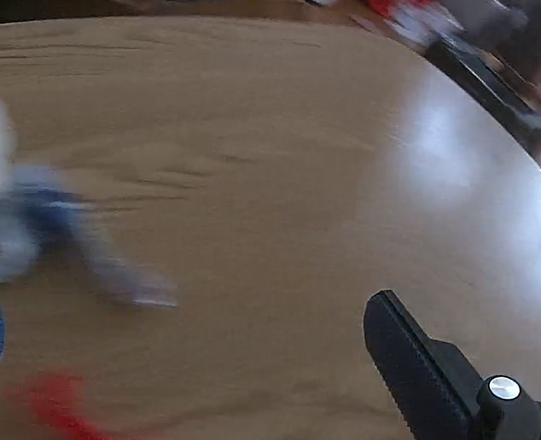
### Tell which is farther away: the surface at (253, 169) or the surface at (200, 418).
surface at (253, 169)

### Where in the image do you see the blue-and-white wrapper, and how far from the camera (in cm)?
(17, 245), 18 centimeters

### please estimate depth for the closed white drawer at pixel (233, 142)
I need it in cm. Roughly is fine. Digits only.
Not in frame

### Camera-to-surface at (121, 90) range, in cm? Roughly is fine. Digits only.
32

